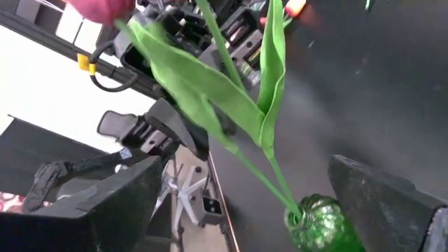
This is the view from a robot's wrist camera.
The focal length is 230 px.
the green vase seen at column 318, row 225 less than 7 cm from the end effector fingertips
no

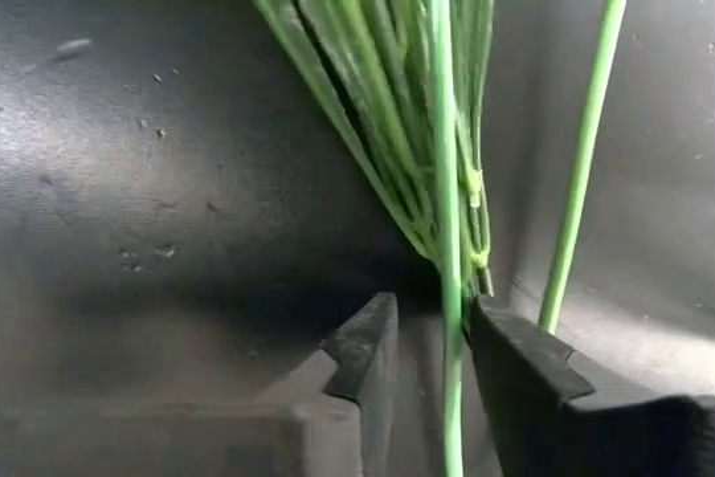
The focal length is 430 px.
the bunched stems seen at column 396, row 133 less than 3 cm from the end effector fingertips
no

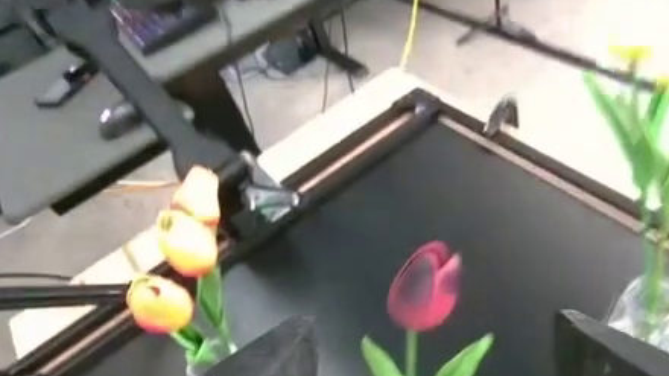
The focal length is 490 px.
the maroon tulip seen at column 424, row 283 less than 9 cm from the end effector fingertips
no

